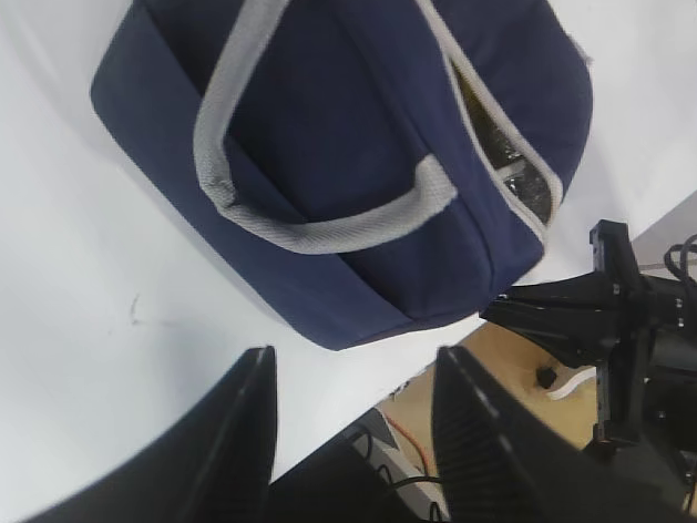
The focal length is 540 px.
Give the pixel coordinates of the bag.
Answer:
[358,161]

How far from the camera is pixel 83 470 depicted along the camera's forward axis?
0.341 m

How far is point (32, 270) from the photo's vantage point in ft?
1.107

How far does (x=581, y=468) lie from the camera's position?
0.246 ft

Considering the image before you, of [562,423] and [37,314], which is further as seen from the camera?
[562,423]

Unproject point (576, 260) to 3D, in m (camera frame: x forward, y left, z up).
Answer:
(0.547, -0.227, 0.001)

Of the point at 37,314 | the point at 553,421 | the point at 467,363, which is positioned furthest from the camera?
the point at 553,421

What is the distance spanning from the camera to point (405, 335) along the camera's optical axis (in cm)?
45.4

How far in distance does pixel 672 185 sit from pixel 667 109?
0.093 m

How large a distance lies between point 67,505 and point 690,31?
83.9 centimetres

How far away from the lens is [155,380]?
0.363m

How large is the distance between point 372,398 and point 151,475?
0.376 meters

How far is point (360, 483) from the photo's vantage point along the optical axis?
31.79 inches

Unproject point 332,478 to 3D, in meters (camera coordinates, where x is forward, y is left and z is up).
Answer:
(0.789, 0.022, -0.306)

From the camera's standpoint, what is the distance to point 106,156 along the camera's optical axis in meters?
0.362

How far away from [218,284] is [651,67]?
0.566 m

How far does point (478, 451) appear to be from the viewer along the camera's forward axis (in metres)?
0.089

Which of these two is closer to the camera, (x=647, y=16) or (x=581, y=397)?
(x=647, y=16)
